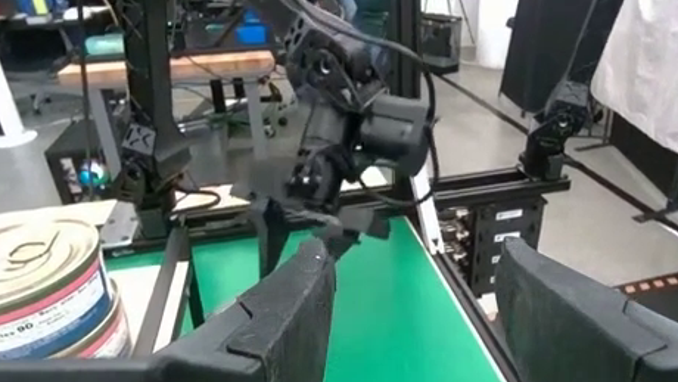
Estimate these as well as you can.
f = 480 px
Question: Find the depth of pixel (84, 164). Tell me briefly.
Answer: In camera coordinates, pixel (84, 164) has a depth of 6.9 ft.

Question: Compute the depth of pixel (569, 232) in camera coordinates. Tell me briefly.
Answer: Pixel (569, 232) has a depth from the camera of 7.0 ft.

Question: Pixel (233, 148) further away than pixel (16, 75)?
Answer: no

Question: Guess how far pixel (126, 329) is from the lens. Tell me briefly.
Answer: Relative to the camera, pixel (126, 329) sits at a depth of 1.0 ft.

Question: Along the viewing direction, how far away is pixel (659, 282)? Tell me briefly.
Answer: Looking through the camera, pixel (659, 282) is about 5.8 ft away.

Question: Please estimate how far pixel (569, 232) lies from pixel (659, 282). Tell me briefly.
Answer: Measured point to point, pixel (569, 232) and pixel (659, 282) are 1.4 ft apart.

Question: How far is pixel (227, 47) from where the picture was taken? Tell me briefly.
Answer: Seen from the camera, pixel (227, 47) lies at a depth of 6.4 ft.

